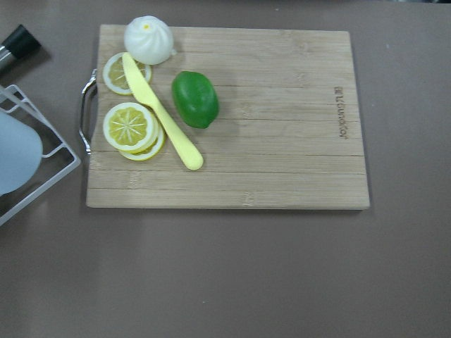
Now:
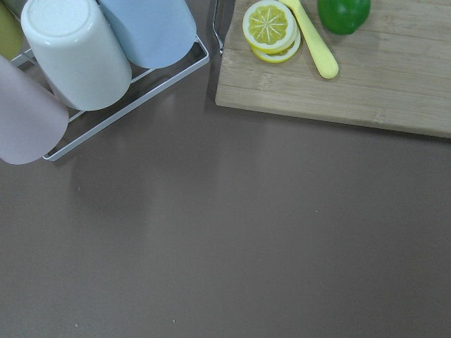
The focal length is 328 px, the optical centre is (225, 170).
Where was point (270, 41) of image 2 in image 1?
[132, 142]
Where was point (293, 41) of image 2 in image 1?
[156, 138]
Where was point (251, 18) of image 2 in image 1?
[111, 122]
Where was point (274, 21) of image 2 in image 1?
[134, 122]
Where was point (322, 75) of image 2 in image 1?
[188, 167]
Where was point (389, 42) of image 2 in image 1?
[248, 127]
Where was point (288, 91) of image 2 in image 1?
[158, 186]
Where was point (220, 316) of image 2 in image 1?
out of view
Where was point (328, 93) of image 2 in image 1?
[197, 183]
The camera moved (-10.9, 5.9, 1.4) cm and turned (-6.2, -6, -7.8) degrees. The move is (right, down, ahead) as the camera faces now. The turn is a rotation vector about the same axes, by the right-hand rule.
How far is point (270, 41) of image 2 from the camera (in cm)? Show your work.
Match in image 1: (132, 142)
Lens distortion: small
Corrected for the turn = (132, 142) rotated by (6.2, 6, 7.8) degrees = (174, 97)
Shift in x = 174 − 270 = -96 px
Pixels from centre = 174 − 225 = -51 px
Depth = (focal length × move right − pixels from centre × move ahead) / shift = (328 × (-10.9) − (-51) × 1.4) / (-96) = (-3575.2 − (-71.4)) / (-96) = -3503.8 / (-96) = 36.5 cm
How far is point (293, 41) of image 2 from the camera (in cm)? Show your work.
Match in image 1: (156, 138)
Lens distortion: small
Corrected for the turn = (156, 138) rotated by (6.2, 6, 7.8) degrees = (198, 96)
Shift in x = 198 − 293 = -95 px
Pixels from centre = 198 − 225 = -27 px
Depth = (focal length × move right − pixels from centre × move ahead) / shift = (328 × (-10.9) − (-27) × 1.4) / (-95) = (-3575.2 − (-37.8)) / (-95) = -3537.4 / (-95) = 37.2 cm
